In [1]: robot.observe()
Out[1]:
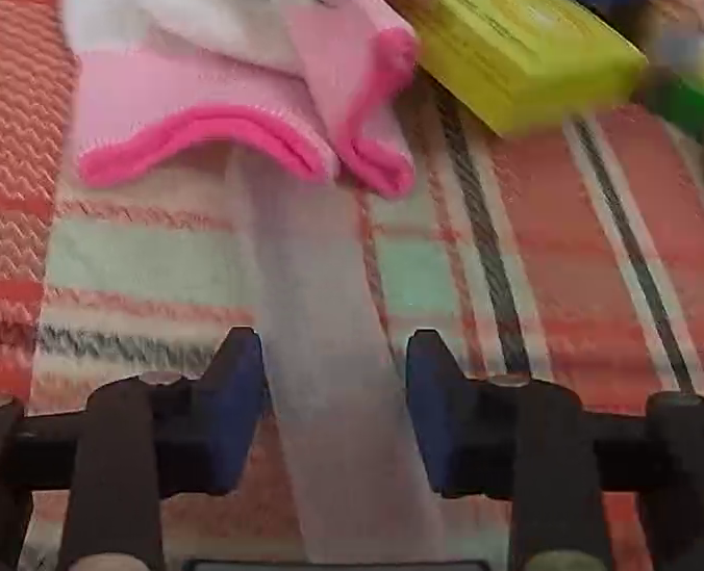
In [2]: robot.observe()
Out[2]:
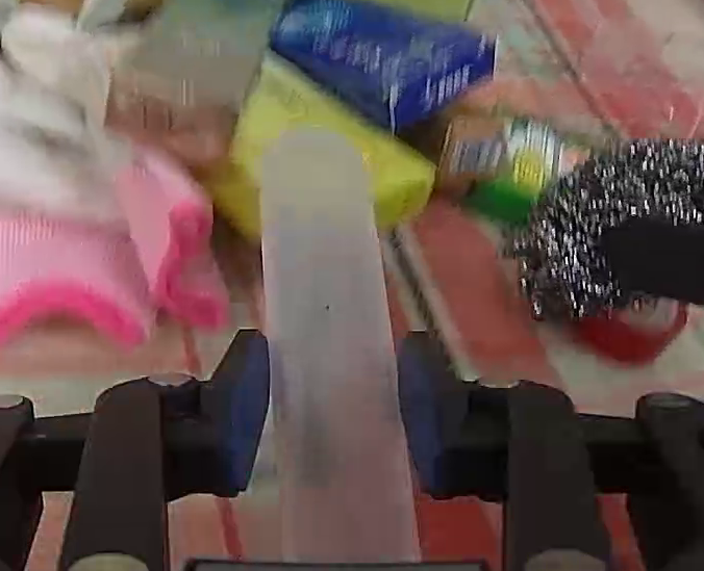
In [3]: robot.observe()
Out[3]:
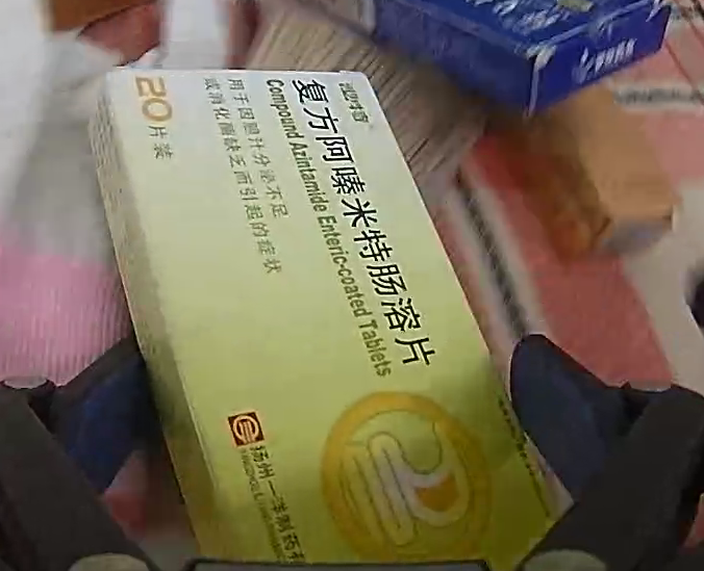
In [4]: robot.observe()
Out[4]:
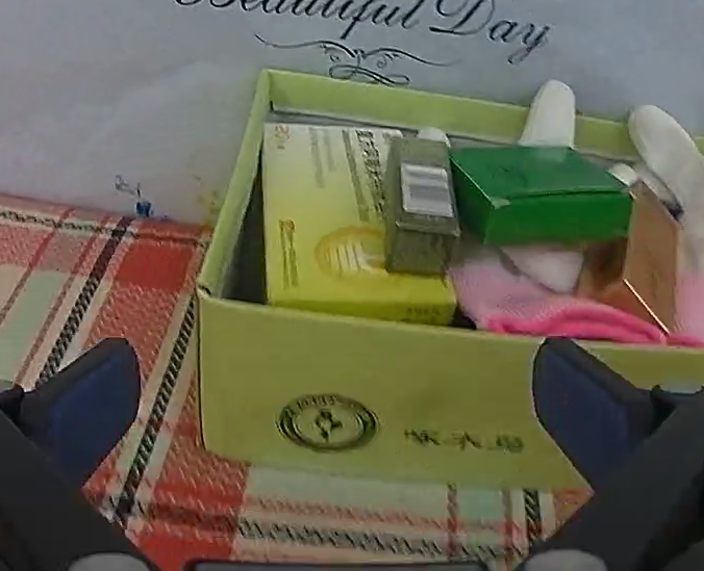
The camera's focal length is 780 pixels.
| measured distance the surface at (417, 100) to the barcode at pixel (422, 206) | 10.6 centimetres |
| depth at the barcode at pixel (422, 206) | 26.8 centimetres |
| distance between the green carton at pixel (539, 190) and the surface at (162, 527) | 18.1 centimetres |
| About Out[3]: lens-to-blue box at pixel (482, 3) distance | 18.6 centimetres |
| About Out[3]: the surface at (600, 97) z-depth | 21.1 centimetres |
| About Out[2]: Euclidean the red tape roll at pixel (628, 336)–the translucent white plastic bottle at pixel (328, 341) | 16.6 centimetres |
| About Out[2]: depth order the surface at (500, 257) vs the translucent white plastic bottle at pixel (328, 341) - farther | the surface at (500, 257) |
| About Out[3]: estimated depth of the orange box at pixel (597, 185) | 19.4 centimetres |
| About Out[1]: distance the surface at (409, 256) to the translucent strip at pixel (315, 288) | 2.8 centimetres |
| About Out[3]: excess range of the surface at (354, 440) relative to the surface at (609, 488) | 5.3 centimetres |
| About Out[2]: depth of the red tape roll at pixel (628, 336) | 27.4 centimetres |
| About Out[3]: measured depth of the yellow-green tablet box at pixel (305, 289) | 14.1 centimetres |
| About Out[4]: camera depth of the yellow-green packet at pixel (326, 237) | 28.6 centimetres |
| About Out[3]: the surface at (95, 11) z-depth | 20.2 centimetres |
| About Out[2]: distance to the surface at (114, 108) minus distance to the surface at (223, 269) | -5.2 centimetres |
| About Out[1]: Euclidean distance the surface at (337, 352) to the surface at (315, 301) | 1.7 centimetres |
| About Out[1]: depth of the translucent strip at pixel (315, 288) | 18.4 centimetres |
